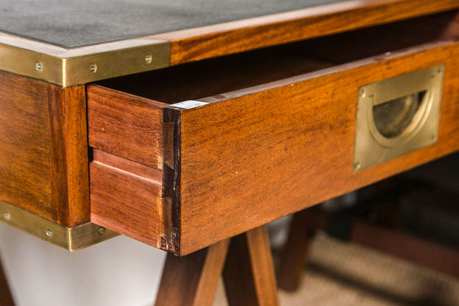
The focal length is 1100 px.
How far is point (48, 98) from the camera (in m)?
0.856
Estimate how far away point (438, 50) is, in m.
1.024
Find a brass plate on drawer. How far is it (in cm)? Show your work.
Pixel: (401, 113)
Endpoints: (352, 167), (444, 65)
Size in pixels = √((444 − 352)² + (167 − 65)²) = 137 px
Physical size ≈ 12.8 cm
Distance from the camera = focal length × physical size ÷ size in pixels = 1100 × 12.8 ÷ 137 = 102.8 cm
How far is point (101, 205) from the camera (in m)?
0.892
